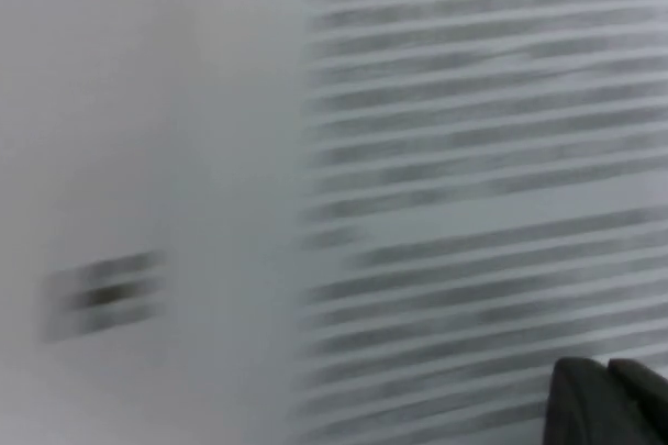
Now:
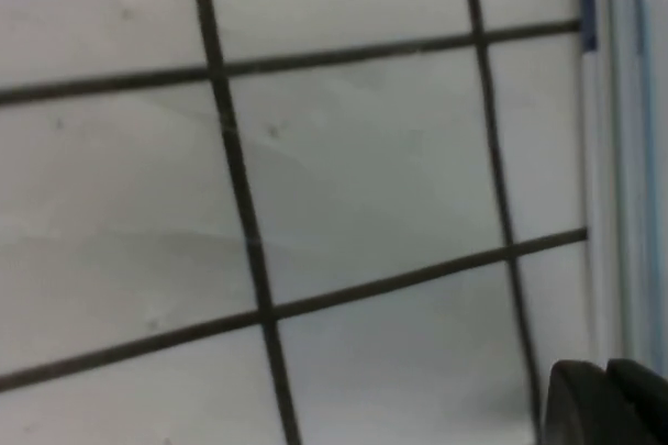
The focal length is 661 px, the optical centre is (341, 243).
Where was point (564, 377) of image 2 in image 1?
on the gripper
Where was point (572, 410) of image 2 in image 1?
on the gripper
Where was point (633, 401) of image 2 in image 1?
on the gripper
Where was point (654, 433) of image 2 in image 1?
on the gripper
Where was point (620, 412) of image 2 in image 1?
on the gripper
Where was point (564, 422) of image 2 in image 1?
on the gripper
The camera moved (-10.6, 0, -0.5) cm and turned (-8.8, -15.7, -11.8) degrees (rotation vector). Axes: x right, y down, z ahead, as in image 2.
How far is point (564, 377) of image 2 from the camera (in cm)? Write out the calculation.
Match in image 1: it moves with the camera, so can't triangulate
Depth ≈ 10.6 cm
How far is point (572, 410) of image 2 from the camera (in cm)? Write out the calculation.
Match in image 1: it moves with the camera, so can't triangulate
Depth ≈ 9.8 cm
